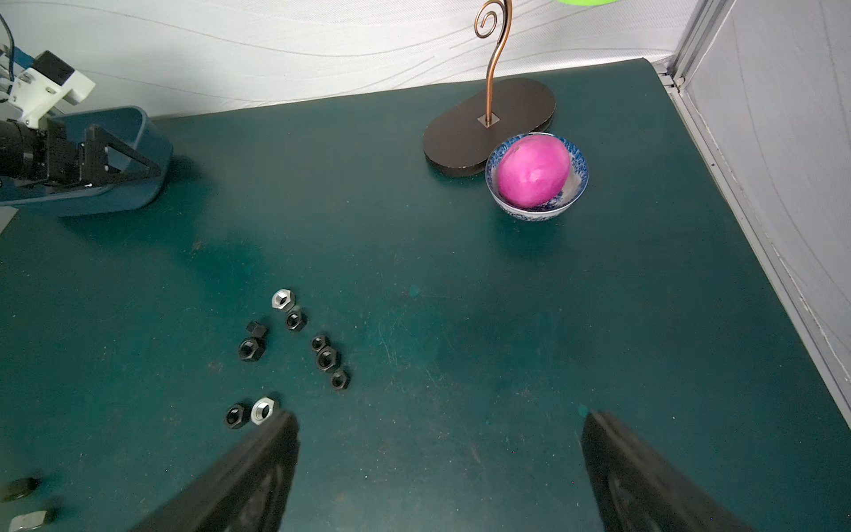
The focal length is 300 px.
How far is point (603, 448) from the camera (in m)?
0.085
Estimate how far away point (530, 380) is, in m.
0.305
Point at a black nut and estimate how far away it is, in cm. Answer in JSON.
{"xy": [326, 357], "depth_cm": 34.0}
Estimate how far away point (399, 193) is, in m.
0.445
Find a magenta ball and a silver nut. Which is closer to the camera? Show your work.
Magenta ball: at (533, 170), depth ≈ 33.4 cm
Silver nut: at (285, 298), depth ≈ 38.5 cm
Comparison: 33.4 < 38.5
Closer to the camera: magenta ball
